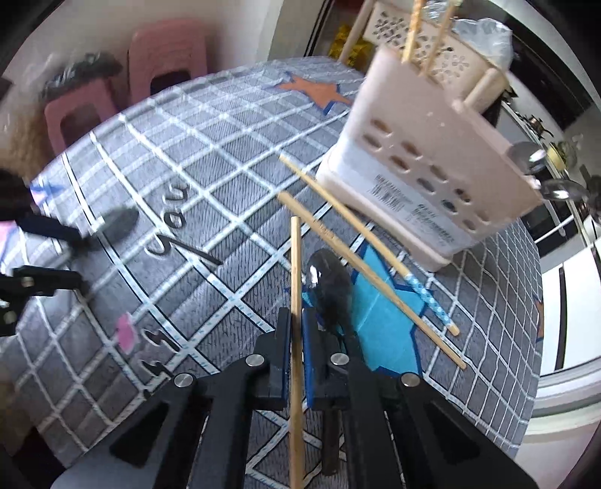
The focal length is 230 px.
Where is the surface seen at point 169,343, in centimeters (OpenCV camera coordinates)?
(-7.5, 5.2, 11.8)

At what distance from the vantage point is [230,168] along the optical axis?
0.602ft

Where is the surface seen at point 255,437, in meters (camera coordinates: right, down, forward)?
(-0.023, 0.108, 0.107)

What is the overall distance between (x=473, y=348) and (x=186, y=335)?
0.847 ft

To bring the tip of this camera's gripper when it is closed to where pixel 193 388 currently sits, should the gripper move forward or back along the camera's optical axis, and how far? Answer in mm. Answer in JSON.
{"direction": "back", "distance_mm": 72}

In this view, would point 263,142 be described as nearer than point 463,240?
No

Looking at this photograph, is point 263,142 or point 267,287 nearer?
point 267,287

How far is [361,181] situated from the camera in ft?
0.55

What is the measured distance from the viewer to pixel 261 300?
0.474ft

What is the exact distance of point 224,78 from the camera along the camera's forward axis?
0.26 meters

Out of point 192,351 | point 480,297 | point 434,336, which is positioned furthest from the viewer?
point 480,297

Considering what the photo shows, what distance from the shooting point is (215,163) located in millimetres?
181

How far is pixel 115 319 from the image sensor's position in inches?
4.43

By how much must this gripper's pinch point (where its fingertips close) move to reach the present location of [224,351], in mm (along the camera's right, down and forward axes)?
(-43, 20, -4)

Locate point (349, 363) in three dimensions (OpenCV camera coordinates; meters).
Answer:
(0.019, 0.036, 0.072)

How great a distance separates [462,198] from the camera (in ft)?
0.41

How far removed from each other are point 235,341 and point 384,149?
15.8 centimetres

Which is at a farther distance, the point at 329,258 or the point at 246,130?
the point at 246,130

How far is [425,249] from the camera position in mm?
177

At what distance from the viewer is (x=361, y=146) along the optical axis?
0.15m

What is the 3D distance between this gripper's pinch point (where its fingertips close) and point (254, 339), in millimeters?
29

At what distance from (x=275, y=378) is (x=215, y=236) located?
11.4 centimetres

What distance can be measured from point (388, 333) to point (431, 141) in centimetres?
13.6

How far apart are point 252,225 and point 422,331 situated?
0.16 m

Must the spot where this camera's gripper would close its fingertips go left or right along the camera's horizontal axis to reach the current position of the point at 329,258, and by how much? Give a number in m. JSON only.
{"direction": "right", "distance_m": 0.023}

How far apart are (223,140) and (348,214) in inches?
5.43

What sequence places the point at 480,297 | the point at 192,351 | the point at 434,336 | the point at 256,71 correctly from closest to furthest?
1. the point at 192,351
2. the point at 434,336
3. the point at 480,297
4. the point at 256,71
